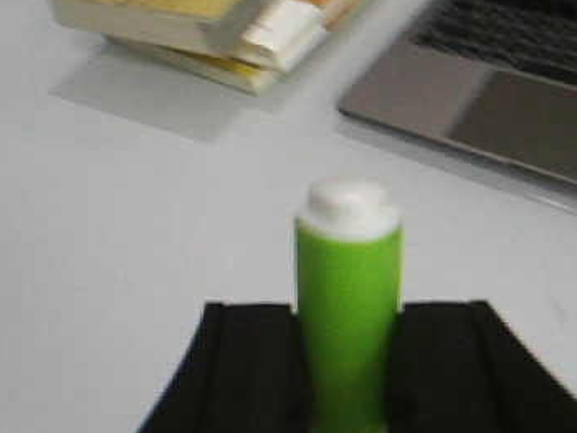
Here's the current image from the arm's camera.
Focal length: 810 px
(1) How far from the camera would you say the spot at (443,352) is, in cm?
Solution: 10.4 centimeters
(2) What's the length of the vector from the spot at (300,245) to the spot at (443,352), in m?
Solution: 0.023 meters
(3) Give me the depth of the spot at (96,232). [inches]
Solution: 19.4 inches
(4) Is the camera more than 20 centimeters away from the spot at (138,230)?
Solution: yes
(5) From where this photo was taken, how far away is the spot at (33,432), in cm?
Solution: 40.4 centimeters
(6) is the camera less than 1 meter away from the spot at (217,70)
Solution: yes
